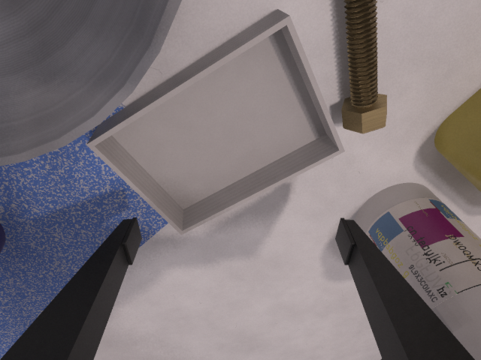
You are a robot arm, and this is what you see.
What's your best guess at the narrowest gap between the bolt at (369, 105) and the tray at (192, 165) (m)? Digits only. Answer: 0.005
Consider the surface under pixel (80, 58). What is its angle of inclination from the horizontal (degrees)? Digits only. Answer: 42
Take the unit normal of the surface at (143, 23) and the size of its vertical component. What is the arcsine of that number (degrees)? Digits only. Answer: 32
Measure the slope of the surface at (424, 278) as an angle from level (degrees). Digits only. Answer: 90
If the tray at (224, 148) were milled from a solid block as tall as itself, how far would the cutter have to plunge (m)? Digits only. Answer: 0.017
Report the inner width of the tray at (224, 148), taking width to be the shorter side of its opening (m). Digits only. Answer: 0.061
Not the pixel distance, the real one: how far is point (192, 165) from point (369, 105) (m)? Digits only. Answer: 0.089
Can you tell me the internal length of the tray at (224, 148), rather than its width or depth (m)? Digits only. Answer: 0.089
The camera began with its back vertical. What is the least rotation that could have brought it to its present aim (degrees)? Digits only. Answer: 54
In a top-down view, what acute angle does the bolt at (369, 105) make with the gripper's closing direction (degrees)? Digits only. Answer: 73
